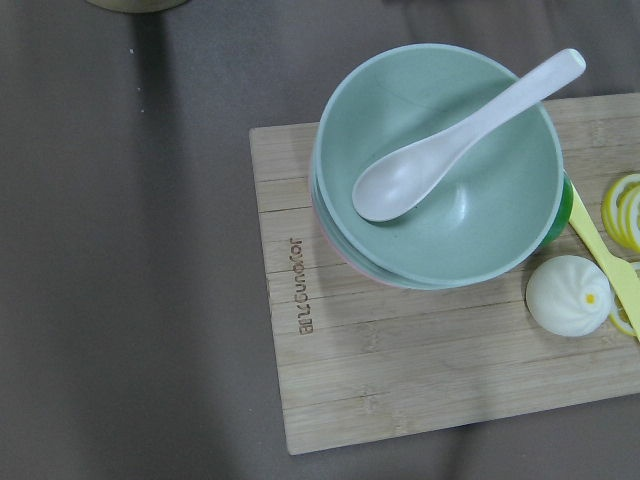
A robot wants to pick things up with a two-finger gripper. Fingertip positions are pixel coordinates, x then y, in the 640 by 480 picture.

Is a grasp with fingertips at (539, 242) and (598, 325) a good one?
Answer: Yes

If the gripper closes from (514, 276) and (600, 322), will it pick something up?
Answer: Yes

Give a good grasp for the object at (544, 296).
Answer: [[558, 347], [563, 243]]

